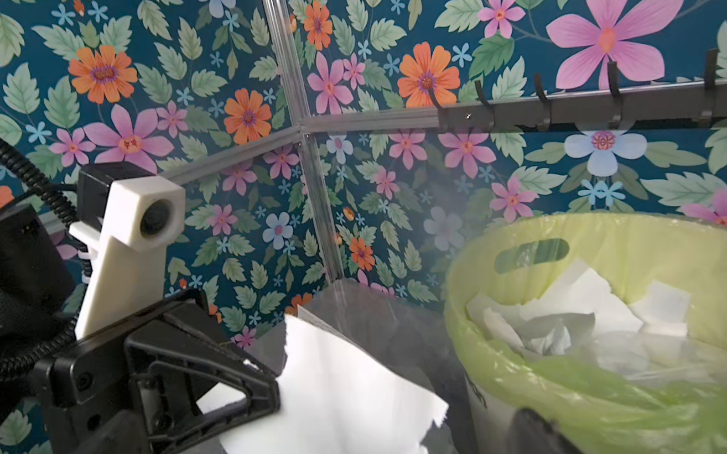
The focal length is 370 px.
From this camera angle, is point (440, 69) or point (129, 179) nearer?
point (129, 179)

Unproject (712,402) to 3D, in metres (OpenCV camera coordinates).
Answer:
(0.180, 0.086, 0.222)

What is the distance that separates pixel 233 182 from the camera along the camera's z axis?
80.1 cm

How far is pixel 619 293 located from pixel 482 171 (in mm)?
279

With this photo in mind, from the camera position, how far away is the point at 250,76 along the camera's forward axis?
792 millimetres

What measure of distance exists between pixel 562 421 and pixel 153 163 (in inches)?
27.83

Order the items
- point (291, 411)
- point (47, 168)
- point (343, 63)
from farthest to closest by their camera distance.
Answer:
point (343, 63), point (47, 168), point (291, 411)

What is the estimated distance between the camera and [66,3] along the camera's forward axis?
532mm

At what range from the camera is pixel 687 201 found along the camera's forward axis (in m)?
0.504

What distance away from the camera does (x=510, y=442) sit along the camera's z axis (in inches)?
4.06

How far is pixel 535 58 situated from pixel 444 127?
0.152m

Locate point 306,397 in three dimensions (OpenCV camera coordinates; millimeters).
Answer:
(-26, 71, 166)

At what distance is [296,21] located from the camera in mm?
781

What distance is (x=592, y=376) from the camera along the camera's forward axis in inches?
10.17

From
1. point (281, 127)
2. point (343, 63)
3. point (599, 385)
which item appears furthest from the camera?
point (281, 127)

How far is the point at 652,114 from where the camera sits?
17.87 inches

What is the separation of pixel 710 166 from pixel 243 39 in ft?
2.549

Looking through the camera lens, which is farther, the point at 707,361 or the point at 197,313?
the point at 707,361

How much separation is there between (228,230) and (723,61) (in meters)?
0.790

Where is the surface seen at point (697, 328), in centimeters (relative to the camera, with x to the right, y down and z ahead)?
(31.8, 9.2, 40.8)

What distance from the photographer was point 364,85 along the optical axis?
2.427ft

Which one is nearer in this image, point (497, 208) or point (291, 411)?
point (291, 411)

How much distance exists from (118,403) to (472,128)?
0.567 m
